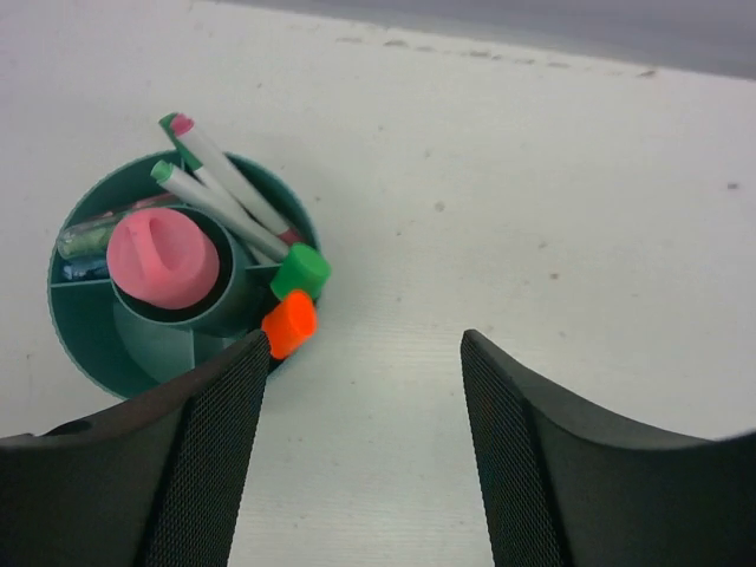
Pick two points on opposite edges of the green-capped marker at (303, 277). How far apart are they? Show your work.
Actual size ≈ 2.6 cm
Opposite edges: (280, 264), (321, 288)
Size in pixels = sqrt((321 - 280)^2 + (288 - 264)^2) = 48 px
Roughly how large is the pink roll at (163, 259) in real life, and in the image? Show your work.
Actual size ≈ 4.2 cm
Opposite edges: (147, 302), (181, 213)
Size in pixels = sqrt((181 - 147)^2 + (302 - 213)^2) = 95 px
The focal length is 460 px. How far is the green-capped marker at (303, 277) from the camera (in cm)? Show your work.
Distance from the camera = focal length * actual size / size in pixels = 460 * 2.6 / 48 = 24.9 cm
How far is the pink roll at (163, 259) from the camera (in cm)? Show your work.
Distance from the camera = focal length * actual size / size in pixels = 460 * 4.2 / 95 = 20.3 cm
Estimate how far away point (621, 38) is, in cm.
42.6
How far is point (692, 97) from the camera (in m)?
0.417
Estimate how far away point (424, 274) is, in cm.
36.4
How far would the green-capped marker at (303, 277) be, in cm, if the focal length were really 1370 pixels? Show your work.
Distance from the camera = focal length * actual size / size in pixels = 1370 * 2.6 / 48 = 74.2 cm
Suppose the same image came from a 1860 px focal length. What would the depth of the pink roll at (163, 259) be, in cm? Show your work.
Distance from the camera = focal length * actual size / size in pixels = 1860 * 4.2 / 95 = 82.2 cm
